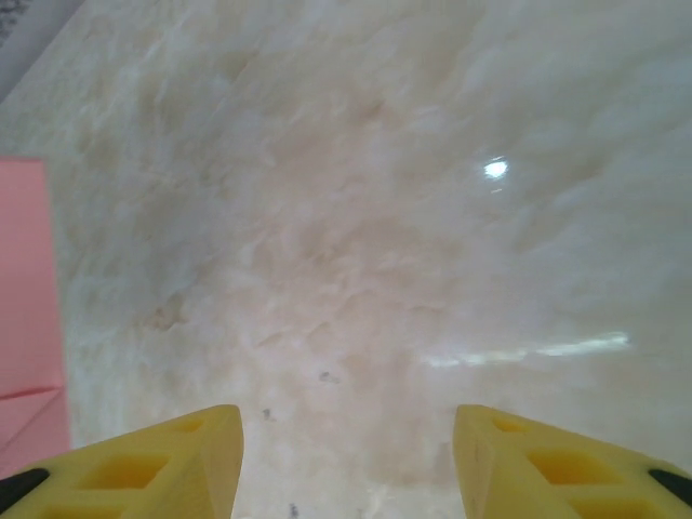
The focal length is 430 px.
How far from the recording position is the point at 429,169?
21.4 centimetres

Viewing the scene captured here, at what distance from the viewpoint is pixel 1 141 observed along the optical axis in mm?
622

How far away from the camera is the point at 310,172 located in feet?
0.852

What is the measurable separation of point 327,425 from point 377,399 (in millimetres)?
36

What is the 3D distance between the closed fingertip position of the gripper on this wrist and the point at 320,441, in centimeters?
15.0

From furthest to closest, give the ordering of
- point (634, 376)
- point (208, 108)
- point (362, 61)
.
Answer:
point (208, 108), point (362, 61), point (634, 376)

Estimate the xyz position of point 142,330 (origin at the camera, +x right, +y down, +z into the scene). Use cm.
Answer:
(-16.6, 5.4, 34.3)

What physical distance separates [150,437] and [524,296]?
154mm

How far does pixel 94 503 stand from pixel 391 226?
0.598 ft

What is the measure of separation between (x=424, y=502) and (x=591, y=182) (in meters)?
0.157

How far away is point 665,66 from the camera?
162 millimetres

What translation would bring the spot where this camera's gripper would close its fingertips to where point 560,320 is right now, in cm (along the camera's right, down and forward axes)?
(8.6, -1.2, 7.8)

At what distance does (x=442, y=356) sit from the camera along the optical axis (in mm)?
197

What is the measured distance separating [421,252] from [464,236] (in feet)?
0.075

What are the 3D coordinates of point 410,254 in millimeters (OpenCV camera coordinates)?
(32, -5, 214)

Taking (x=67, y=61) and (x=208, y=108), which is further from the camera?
(x=67, y=61)

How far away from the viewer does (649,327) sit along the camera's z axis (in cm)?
15.4

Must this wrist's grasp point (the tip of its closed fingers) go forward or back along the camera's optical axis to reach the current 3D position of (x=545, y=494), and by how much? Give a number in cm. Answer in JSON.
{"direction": "back", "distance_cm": 3.6}

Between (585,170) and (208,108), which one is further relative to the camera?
(208,108)

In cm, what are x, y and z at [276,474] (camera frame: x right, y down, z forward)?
(-4.1, 12.2, 24.5)

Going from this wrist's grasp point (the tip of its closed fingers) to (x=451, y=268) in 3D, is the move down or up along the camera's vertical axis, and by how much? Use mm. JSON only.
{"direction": "up", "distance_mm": 33}

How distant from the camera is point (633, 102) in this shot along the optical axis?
0.546ft

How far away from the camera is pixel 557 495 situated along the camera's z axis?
0.186 ft

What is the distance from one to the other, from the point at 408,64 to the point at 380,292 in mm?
124

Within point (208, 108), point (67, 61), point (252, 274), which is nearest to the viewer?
point (252, 274)

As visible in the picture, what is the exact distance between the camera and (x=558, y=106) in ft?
0.598

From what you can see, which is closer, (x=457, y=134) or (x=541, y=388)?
(x=541, y=388)
